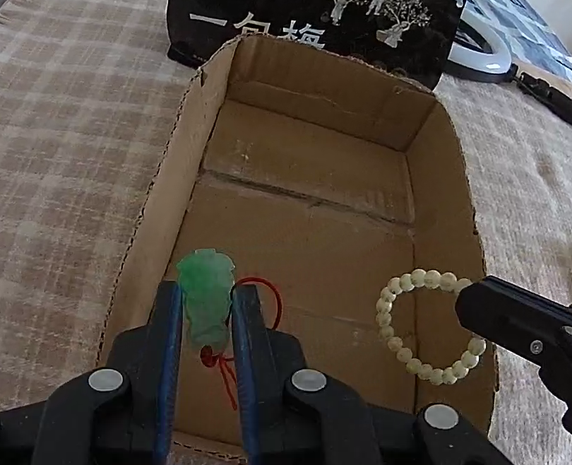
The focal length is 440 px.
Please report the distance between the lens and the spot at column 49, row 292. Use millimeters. Around 204 mm.
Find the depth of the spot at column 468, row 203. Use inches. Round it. Approximately 10 in.
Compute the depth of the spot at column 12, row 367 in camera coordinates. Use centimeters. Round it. Its depth is about 18 cm.
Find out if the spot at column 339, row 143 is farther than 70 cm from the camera No
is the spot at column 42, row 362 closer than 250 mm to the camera Yes
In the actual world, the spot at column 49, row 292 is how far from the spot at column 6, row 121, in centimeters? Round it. The distance is about 14 cm.
